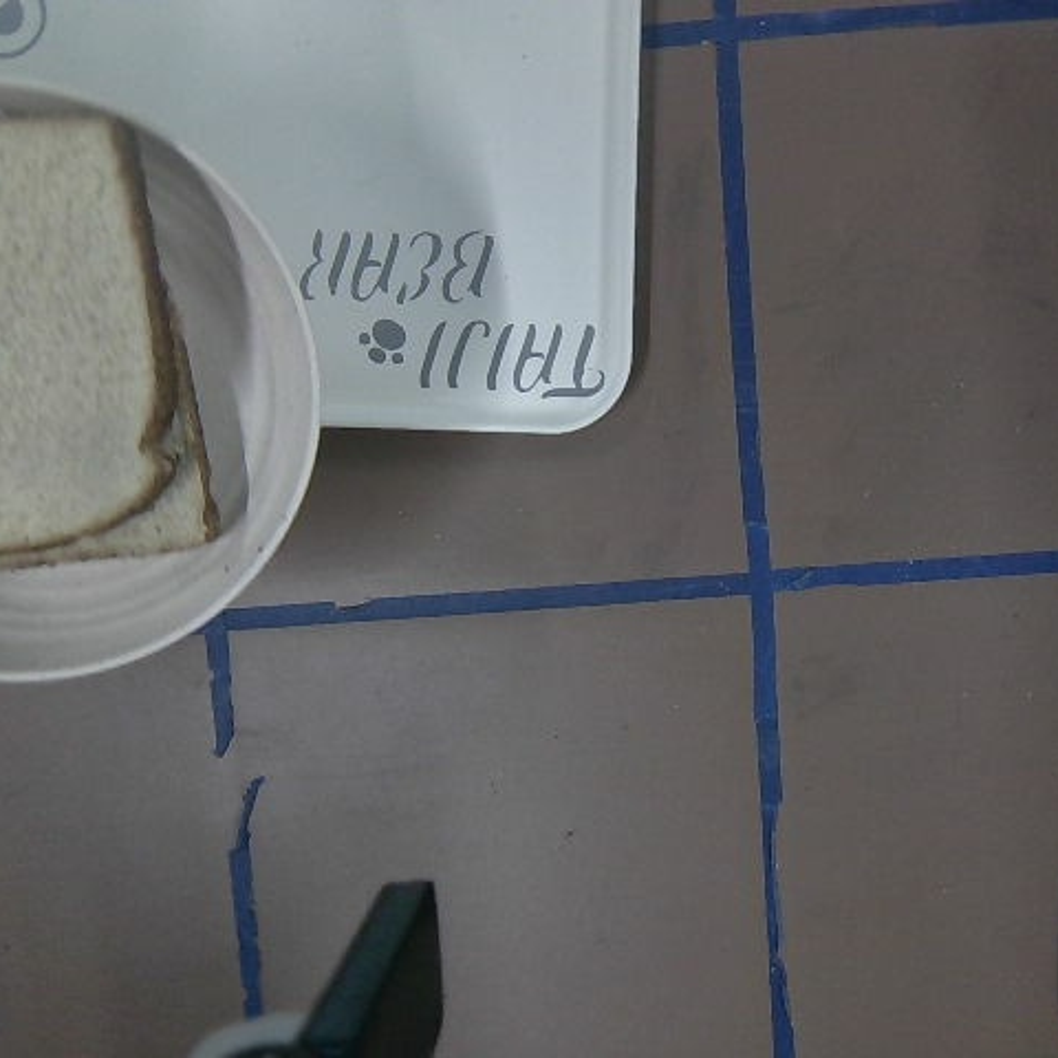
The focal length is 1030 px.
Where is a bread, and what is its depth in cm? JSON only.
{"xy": [82, 463], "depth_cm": 32.4}
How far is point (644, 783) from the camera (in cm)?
46.5
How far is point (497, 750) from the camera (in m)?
0.463
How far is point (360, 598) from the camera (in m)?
0.457
